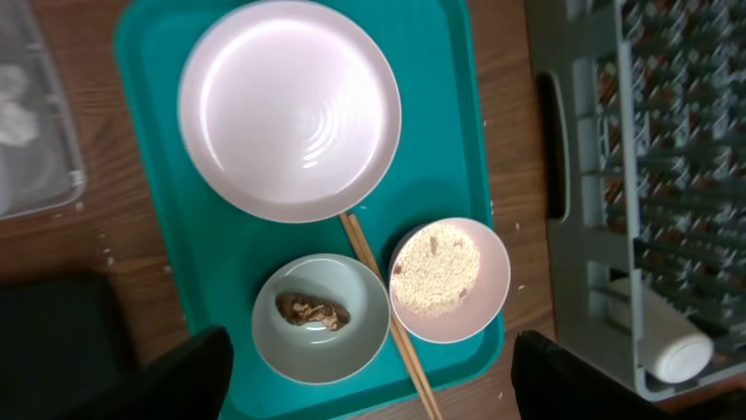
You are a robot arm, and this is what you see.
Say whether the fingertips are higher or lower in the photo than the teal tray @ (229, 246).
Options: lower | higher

lower

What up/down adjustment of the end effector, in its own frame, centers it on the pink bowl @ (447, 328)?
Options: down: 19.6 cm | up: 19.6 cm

down: 19.6 cm

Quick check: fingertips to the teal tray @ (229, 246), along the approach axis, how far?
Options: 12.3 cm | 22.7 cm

22.7 cm

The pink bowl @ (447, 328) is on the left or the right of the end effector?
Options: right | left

right

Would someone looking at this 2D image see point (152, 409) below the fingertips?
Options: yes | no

yes

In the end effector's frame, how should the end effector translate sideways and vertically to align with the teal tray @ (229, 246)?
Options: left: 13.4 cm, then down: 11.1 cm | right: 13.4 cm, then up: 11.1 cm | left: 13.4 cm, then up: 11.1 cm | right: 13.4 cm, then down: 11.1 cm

left: 13.4 cm, then down: 11.1 cm

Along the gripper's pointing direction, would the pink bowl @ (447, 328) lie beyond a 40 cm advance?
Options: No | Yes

No

